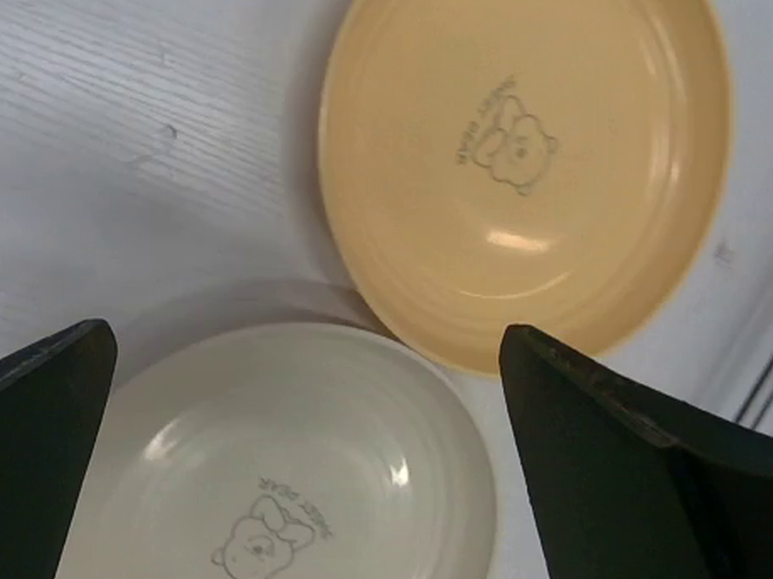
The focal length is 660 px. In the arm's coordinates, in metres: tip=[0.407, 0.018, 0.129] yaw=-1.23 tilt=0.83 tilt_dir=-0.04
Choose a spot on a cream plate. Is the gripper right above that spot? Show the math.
Cream plate: pixel (288, 502)
Spot straight below the gripper: (209, 268)
Error right in the picture ≈ 0.032 m
Error up in the picture ≈ -0.102 m
Picture right, in the arm's axes = (cos(yaw), sin(yaw)) = (cos(-1.23), sin(-1.23)) = (0.334, -0.942)
Picture up, in the arm's axes = (-sin(yaw), cos(yaw)) = (0.942, 0.334)
Move = error right × picture right + error up × picture up = 0.032 × (0.334, -0.942) + (-0.102) × (0.942, 0.334) = (-0.085, -0.064) m
New position = tip + move = (0.407, 0.018) + (-0.085, -0.064) = (0.322, -0.046) m
Length of the move = √((-0.085)² + (-0.064)²) = 0.106 m
Lined up (within 0.02 m)? 0.106 ≥ 0.02, so no
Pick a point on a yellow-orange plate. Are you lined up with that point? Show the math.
Yellow-orange plate: pixel (524, 115)
Spot straight below the gripper: (209, 268)
Error right in the picture ≈ 0.136 m
Error up in the picture ≈ 0.061 m
Picture right, in the arm's axes = (cos(yaw), sin(yaw)) = (cos(-1.23), sin(-1.23)) = (0.334, -0.942)
Picture up, in the arm's axes = (-sin(yaw), cos(yaw)) = (0.942, 0.334)
Move = error right × picture right + error up × picture up = 0.136 × (0.334, -0.942) + 0.061 × (0.942, 0.334) = (0.103, -0.108) m
New position = tip + move = (0.407, 0.018) + (0.103, -0.108) = (0.510, -0.090) m
Length of the move = √(0.103² + (-0.108)²) = 0.149 m
Lined up (within 0.02 m)? 0.149 ≥ 0.02, so no
